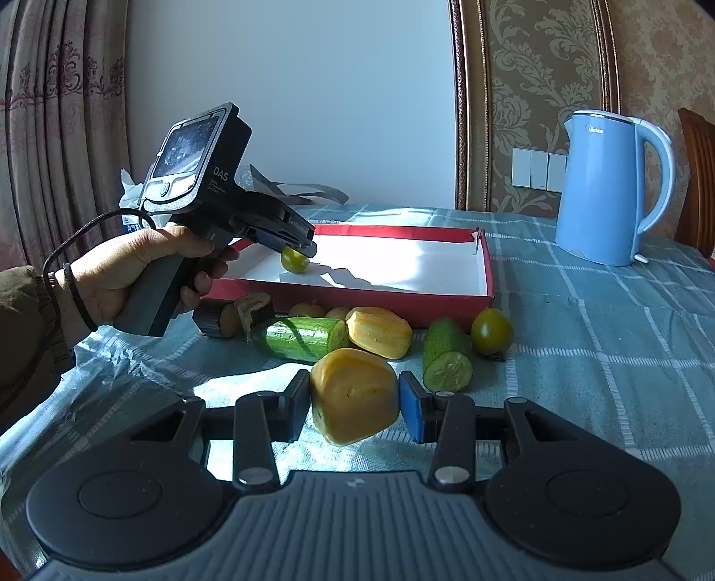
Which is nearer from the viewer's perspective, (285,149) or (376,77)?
(376,77)

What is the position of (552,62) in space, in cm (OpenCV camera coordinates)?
(45.1, -53.4, 51.7)

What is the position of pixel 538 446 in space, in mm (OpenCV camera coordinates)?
(41, 33, 61)

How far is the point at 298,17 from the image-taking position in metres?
0.692

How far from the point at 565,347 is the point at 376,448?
185 mm

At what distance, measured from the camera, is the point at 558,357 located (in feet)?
0.760

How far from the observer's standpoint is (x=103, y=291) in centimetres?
18.9

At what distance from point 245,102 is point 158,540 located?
3.572 ft

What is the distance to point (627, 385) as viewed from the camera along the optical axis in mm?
189

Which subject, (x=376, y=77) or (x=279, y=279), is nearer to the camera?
(x=279, y=279)

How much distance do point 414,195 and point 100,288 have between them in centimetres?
75.5

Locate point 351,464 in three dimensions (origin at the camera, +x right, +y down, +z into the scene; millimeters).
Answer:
(-2, 91, 166)

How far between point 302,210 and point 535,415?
708 mm

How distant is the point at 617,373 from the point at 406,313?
7.54 inches

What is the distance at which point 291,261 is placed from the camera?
0.378 m

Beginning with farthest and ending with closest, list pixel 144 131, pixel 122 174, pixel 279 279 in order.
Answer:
pixel 144 131, pixel 122 174, pixel 279 279

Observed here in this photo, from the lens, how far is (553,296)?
32.0cm

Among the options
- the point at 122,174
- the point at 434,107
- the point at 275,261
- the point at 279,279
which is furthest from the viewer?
the point at 434,107

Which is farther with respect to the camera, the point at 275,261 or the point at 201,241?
the point at 275,261

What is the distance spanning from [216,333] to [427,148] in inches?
27.23

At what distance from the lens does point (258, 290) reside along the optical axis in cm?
31.1

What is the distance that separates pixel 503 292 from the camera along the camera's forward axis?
33.5 cm

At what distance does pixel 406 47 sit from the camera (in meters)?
0.655
